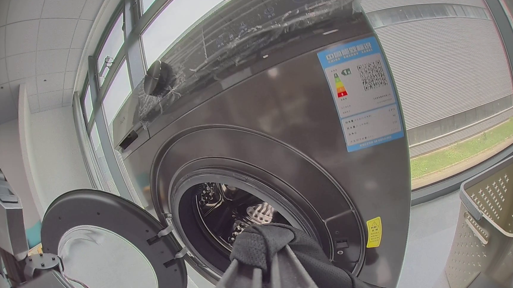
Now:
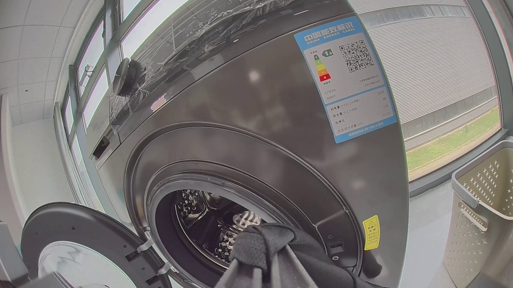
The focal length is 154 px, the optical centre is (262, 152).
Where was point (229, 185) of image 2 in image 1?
[251, 180]
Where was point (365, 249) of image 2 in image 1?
[367, 247]
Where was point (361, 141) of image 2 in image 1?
[370, 151]
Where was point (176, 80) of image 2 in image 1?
[208, 86]
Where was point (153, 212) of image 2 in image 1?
[177, 201]
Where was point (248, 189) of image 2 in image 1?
[268, 186]
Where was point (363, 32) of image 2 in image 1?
[380, 52]
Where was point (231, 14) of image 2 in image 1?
[260, 30]
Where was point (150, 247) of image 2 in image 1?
[170, 232]
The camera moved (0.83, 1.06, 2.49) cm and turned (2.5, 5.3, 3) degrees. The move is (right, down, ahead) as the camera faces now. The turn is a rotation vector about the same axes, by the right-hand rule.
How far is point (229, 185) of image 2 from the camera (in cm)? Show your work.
Match in image 1: (251, 180)
Lens distortion: small
Corrected for the turn = (251, 180) rotated by (-2.5, -5.3, -3) degrees = (238, 188)
Disparity in x = 238 - 229 = 9 px, too small to triangulate
Depth: about 18.2 cm
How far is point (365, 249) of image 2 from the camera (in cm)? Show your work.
Match in image 1: (367, 247)
Lens distortion: too large to triangulate
Depth: about 15.5 cm
